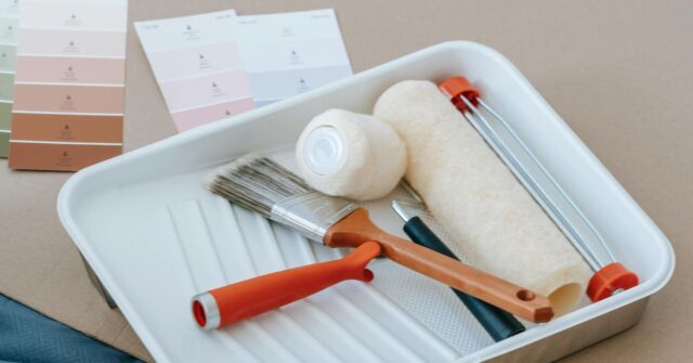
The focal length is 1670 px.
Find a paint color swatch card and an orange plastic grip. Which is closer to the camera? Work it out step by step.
Paint color swatch card: pixel (197, 66), depth ≈ 143.4 cm
Orange plastic grip: pixel (279, 287), depth ≈ 115.4 cm
Depths: 115.4 < 143.4
Answer: orange plastic grip
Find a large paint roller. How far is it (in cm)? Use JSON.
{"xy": [480, 196], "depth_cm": 123.3}
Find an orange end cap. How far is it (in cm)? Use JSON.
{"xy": [611, 281], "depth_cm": 118.6}
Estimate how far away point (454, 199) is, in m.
1.241
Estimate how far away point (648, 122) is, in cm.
141.2
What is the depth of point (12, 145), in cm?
135.2
